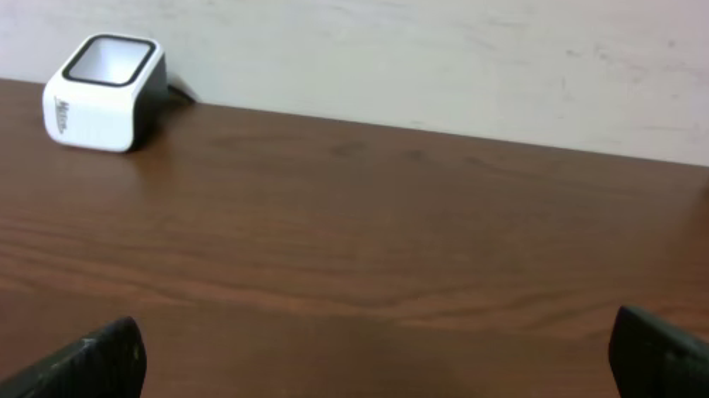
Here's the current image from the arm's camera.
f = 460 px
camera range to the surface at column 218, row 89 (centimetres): 57.7
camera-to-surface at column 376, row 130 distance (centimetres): 58.1
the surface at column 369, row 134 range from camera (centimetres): 56.7
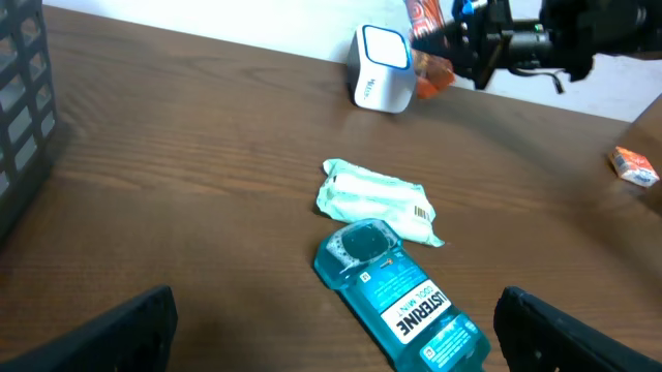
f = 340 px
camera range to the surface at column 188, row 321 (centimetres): 21.6
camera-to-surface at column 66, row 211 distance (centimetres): 24.6
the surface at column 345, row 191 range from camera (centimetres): 32.0
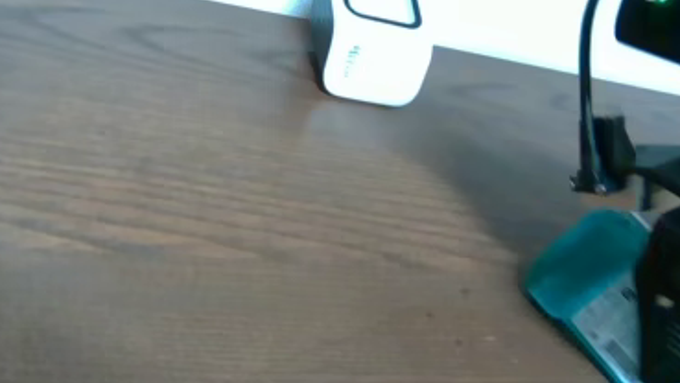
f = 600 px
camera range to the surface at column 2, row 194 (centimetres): 30.0
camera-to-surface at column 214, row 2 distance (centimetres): 57.8
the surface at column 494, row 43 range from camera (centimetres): 70.3
